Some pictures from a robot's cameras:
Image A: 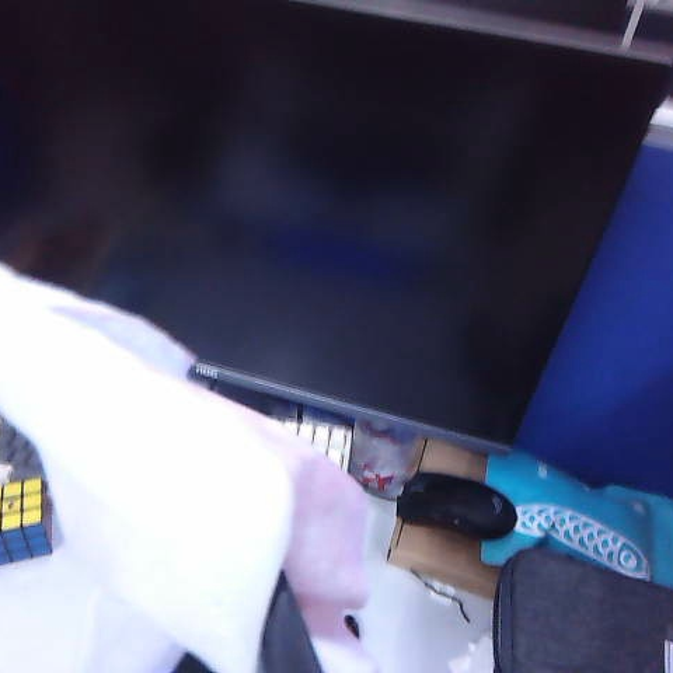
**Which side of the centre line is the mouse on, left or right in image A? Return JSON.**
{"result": "right"}

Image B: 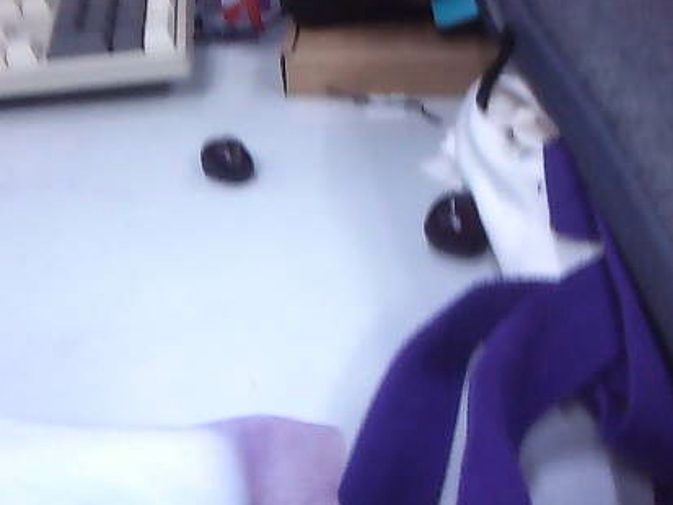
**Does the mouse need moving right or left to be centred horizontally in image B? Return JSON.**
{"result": "right"}

